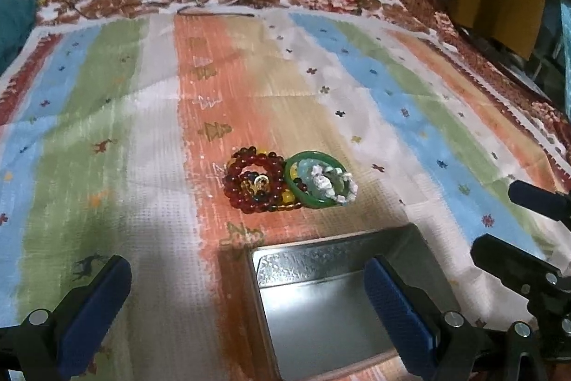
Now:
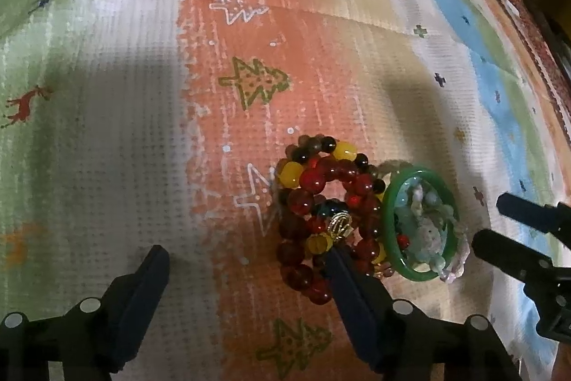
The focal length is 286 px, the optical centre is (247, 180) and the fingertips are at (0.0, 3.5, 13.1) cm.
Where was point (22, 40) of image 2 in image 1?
[98, 118]
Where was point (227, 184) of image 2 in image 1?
[203, 170]
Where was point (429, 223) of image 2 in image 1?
[321, 177]
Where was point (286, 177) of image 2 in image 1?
[229, 165]
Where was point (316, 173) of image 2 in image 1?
[244, 160]
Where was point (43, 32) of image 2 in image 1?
[110, 115]
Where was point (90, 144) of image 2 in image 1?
[138, 159]
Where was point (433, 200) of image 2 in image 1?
[326, 168]
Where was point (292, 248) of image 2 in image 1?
[235, 192]
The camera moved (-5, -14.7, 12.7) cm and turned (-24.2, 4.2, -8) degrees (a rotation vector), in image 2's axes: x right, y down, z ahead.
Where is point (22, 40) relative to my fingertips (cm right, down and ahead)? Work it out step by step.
Same point in image 1: (98, 118)
Lens distortion: too large to triangulate
Depth ≈ 12.9 cm
Right of the camera ≈ -15.0 cm
Down from the camera ≈ -9.3 cm
Offset = (right, down, depth) - fingertips = (-15.0, -9.3, 12.9) - (0.0, 3.5, 13.1) = (-15.0, -12.8, -0.2) cm
Between the fingers? no
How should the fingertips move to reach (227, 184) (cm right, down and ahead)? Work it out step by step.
Same point in image 1: (203, 170)
Lens distortion: small
With the camera's turn undone = (203, 170) rotated by (24.2, -4.2, 8) degrees = (186, 29)
Parallax in y = 29 - 184 = -155 px
Pixels from centre = 29 - 180 = -151 px
Depth = (focal length × move down - pixels from centre × move ahead) / parallax = (286 × (-14.7) - (-151) × 12.7) / (-155) = (-4204.2 - (-1917.7)) / (-155) = -2286.5 / (-155) = 14.8 cm
Right of the camera = (x - centre x) × depth / focal length = (227 - 247) × 14.8 / 286 = -1.0 cm
Down from the camera = (y - centre y) × depth / focal length = (184 - 180) × 14.8 / 286 = 0.2 cm
Offset = (right, down, depth) - fingertips = (-1.0, 0.2, 14.8) - (0.0, 3.5, 13.1) = (-1.0, -3.3, 1.7) cm
Between the fingers? no
